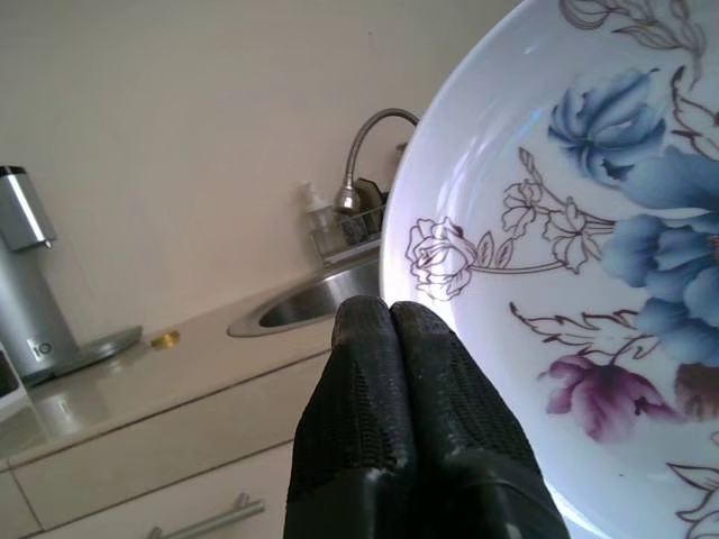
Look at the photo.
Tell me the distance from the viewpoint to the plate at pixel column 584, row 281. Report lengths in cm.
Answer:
13.8 cm.
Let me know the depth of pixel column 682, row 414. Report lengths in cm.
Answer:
12.4 cm.
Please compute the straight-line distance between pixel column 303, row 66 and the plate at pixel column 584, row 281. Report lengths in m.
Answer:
0.919 m.
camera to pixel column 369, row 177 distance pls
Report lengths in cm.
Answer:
97.9 cm.
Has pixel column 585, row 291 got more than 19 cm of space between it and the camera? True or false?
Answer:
False.
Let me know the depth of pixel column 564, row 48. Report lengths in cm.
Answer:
13.3 cm.
